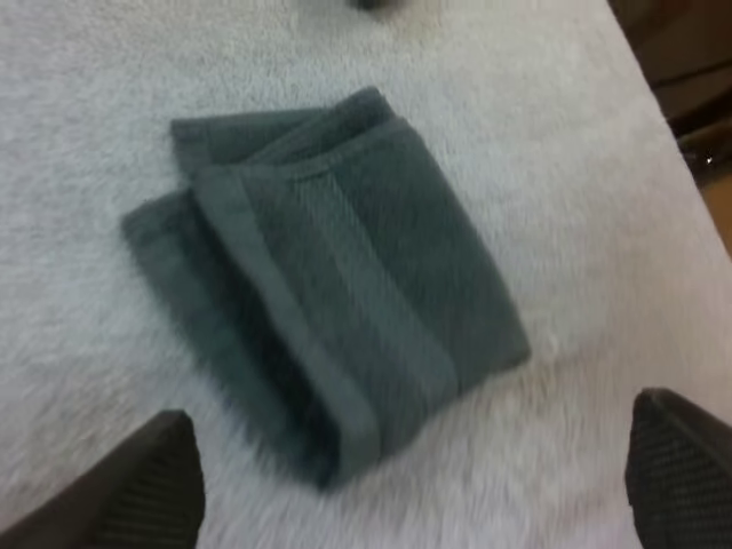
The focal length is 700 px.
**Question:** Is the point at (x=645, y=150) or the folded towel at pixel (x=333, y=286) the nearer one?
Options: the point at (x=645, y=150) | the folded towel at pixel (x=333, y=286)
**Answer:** the folded towel at pixel (x=333, y=286)

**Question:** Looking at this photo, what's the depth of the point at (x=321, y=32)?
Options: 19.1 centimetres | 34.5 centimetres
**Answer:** 34.5 centimetres

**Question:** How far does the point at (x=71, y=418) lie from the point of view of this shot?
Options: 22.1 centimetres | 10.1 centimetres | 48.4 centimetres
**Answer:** 22.1 centimetres

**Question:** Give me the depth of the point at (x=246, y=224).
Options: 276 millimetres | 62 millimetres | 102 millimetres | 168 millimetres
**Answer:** 276 millimetres

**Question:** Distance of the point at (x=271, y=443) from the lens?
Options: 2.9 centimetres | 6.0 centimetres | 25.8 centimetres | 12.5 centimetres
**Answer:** 25.8 centimetres

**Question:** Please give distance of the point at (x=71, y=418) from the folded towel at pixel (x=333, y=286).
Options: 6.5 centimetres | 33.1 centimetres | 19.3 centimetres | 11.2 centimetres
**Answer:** 11.2 centimetres

